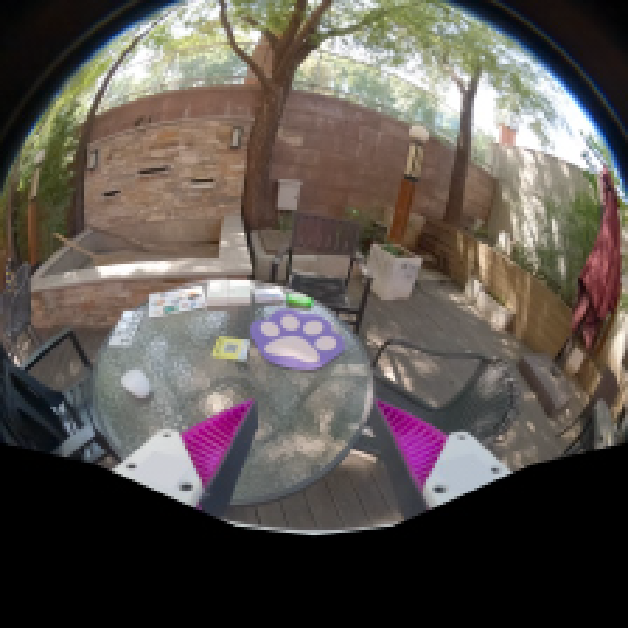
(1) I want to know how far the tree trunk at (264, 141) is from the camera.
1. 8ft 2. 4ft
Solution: 1
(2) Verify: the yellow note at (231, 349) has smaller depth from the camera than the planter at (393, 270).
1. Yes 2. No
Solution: 1
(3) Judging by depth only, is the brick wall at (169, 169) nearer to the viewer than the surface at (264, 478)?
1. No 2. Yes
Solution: 1
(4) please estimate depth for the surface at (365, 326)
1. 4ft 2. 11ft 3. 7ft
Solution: 3
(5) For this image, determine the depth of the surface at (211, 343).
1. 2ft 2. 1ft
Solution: 1
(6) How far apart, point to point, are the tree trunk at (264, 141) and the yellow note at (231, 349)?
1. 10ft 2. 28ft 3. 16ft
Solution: 1
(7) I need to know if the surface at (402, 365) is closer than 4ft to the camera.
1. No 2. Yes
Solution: 1
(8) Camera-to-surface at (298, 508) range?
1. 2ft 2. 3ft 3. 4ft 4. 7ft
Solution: 2
